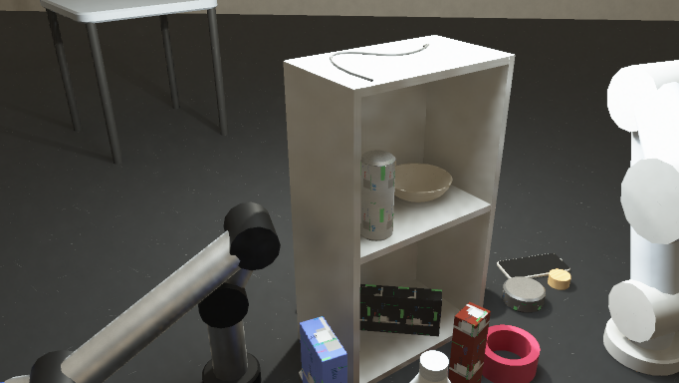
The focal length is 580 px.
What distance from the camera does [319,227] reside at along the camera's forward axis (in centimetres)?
91.6

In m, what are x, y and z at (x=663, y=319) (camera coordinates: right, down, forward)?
(0.542, 0.214, 0.955)

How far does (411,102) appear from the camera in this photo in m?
1.05

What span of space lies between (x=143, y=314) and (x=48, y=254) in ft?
2.34

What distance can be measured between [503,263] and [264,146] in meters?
0.96

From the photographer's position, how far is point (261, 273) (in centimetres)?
129.9

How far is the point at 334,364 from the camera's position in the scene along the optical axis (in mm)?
802

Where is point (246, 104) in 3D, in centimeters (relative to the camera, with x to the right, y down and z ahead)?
(-37.7, -35.4, 237.1)

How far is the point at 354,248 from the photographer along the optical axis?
846 millimetres

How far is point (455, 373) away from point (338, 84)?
49.8 cm

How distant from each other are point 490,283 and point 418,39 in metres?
0.56

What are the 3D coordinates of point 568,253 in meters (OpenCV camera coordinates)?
(0.542, 0.147, 1.356)

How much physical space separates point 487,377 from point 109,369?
614 mm

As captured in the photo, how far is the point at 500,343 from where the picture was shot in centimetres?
106.0

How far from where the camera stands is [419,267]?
1229mm

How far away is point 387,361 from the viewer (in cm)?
102.9

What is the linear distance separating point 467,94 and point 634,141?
288 mm

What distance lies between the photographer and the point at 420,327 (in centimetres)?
108.1
